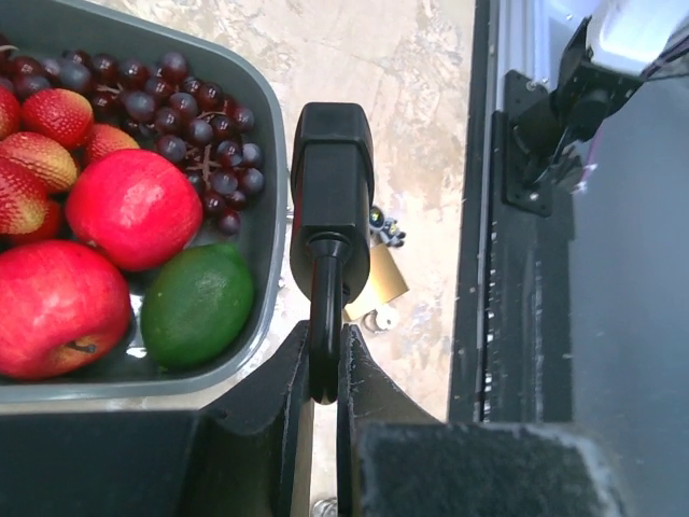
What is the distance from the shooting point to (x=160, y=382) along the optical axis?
0.24 metres

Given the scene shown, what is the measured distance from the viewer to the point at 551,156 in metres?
0.48

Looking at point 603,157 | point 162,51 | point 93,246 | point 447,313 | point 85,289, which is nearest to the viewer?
point 85,289

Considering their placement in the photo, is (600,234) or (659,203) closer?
(600,234)

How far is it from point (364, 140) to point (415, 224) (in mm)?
304

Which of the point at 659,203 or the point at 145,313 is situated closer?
the point at 145,313

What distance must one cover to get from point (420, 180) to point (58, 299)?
33.9cm

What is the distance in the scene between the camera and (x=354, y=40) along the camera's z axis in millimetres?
461

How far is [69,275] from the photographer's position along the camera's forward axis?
22.7 cm

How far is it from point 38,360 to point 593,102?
48.0 cm

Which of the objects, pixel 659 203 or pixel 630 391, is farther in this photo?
pixel 659 203

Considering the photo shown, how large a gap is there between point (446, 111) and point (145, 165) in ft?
1.16

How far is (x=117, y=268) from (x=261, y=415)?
233 millimetres

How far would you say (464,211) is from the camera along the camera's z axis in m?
0.46

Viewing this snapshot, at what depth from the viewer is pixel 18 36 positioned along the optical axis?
0.29 m

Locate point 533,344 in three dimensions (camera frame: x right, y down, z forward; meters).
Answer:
(0.192, 0.087, 0.441)

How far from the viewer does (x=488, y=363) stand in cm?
41.5

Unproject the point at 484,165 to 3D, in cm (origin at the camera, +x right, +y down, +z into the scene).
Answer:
(15.9, -11.5, 49.7)

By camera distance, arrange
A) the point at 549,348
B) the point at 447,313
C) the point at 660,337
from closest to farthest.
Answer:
1. the point at 447,313
2. the point at 549,348
3. the point at 660,337

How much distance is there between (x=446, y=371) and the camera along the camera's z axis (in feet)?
1.30

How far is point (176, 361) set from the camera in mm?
265

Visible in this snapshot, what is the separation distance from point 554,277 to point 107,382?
0.45m

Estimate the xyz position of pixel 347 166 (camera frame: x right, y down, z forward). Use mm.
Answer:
(-1, -28, 124)
